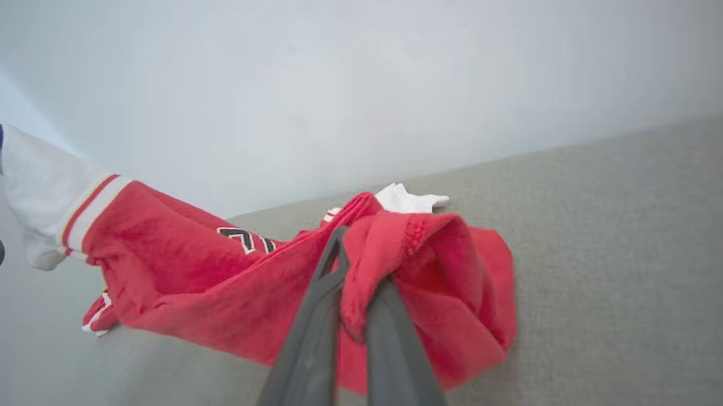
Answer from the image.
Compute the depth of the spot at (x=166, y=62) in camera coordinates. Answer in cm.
The spot at (x=166, y=62) has a depth from the camera of 66.3 cm.
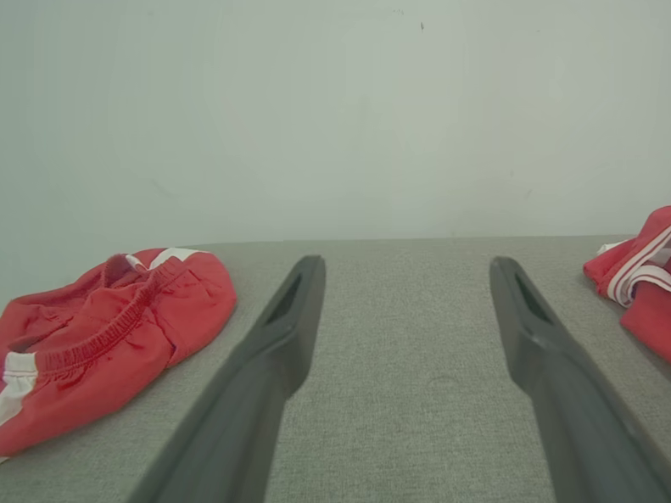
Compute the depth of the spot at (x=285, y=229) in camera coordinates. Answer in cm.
The spot at (x=285, y=229) has a depth from the camera of 69.7 cm.
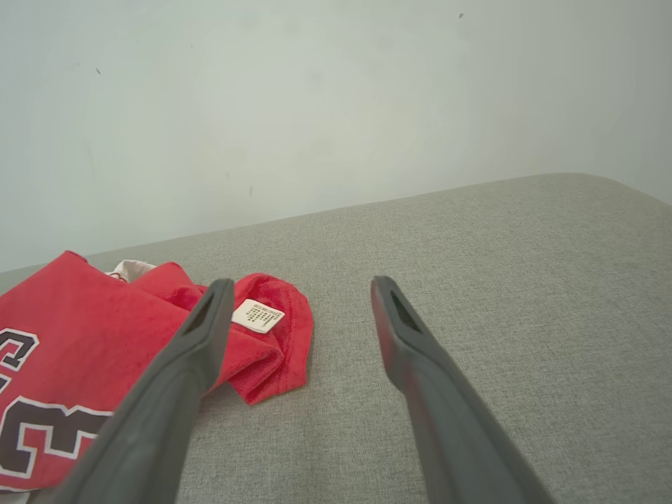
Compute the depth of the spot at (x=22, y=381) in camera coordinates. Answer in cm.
The spot at (x=22, y=381) has a depth from the camera of 18.5 cm.
